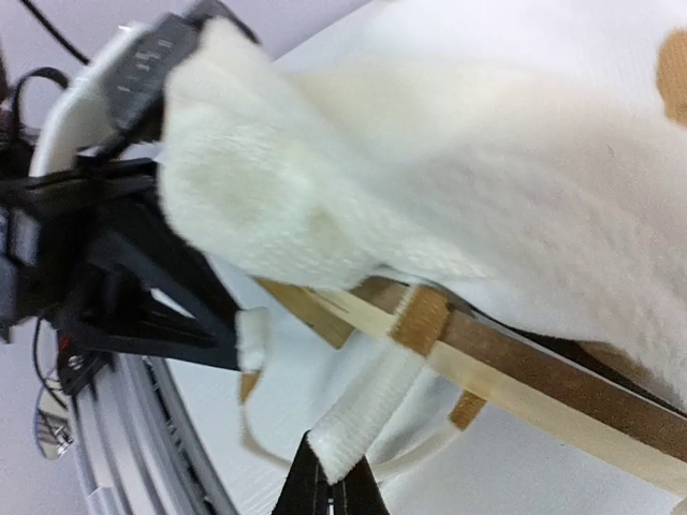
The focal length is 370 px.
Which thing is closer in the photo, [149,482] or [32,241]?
[32,241]

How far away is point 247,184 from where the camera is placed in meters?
0.09

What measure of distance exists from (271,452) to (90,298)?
12.8 centimetres

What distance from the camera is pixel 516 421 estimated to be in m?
0.15

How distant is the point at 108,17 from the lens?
323 mm

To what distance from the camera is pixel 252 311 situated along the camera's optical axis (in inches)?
5.40

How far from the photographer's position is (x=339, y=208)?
3.48 inches

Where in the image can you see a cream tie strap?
(378, 408)

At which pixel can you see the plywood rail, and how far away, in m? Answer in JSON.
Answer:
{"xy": [537, 384], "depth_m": 0.073}

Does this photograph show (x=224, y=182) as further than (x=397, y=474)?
No

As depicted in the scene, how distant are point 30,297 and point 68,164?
5.3 centimetres

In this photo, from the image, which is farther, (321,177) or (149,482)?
(149,482)

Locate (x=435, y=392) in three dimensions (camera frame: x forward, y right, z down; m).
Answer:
(0.174, 0.050, 0.068)

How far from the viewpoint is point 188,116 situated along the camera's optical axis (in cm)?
8.4

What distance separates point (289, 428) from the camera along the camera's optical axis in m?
0.19

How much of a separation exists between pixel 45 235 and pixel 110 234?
24 mm

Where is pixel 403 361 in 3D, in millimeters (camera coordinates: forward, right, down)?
(85, 16, 25)

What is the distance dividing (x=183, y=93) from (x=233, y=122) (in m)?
0.02

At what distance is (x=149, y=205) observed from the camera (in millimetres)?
134
